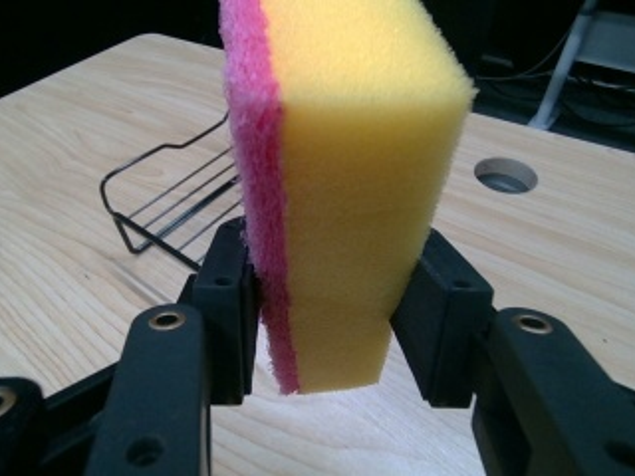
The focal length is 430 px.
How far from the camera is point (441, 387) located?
8.0 cm

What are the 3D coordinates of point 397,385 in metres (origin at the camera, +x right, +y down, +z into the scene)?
(0.044, 0.082, 0.242)

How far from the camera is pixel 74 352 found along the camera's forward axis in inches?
10.14

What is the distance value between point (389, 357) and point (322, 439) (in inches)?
2.40

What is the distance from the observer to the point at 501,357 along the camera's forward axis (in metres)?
0.068

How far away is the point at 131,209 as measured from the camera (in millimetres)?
350

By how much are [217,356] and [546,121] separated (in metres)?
1.723

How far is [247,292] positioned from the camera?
7.7 cm

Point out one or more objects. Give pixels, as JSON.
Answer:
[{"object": "foam", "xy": [336, 189]}]

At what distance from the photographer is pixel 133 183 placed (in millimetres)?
374

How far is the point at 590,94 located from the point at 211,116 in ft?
6.090

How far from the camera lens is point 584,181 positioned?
0.364m

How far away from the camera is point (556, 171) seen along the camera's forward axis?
37.5cm

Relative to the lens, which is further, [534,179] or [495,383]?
[534,179]

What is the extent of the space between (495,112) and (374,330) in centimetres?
181.2

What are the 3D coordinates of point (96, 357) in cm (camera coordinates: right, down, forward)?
(-13.5, 7.3, 25.4)

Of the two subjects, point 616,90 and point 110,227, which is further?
point 616,90

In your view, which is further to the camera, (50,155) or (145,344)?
(50,155)
